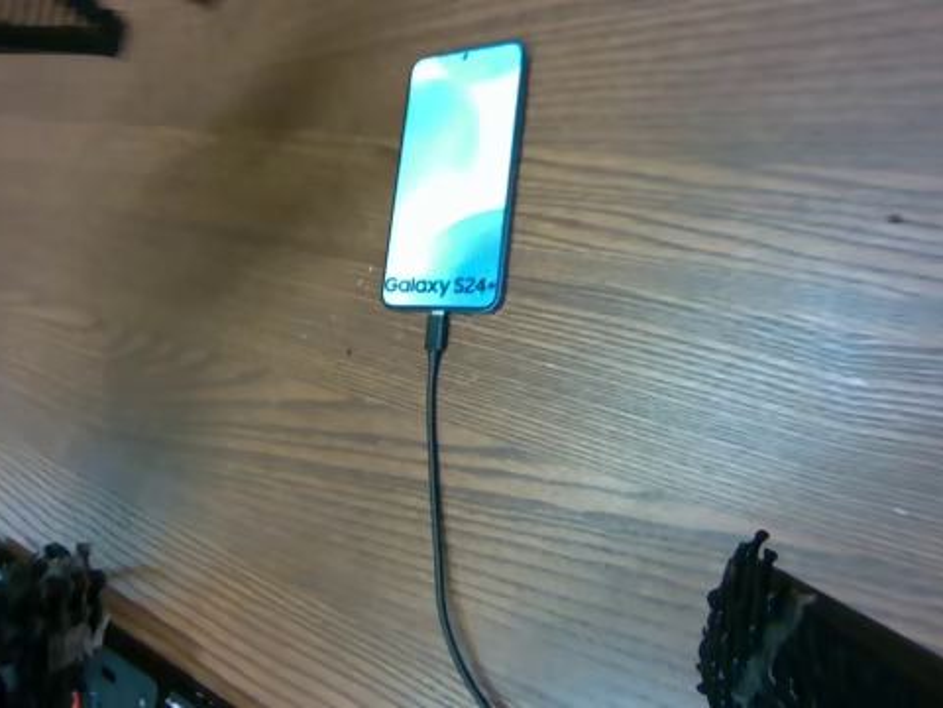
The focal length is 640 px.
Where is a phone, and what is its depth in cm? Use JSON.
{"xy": [444, 274], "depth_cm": 36.4}
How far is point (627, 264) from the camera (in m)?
0.325
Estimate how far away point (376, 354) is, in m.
0.387
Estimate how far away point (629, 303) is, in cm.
32.1
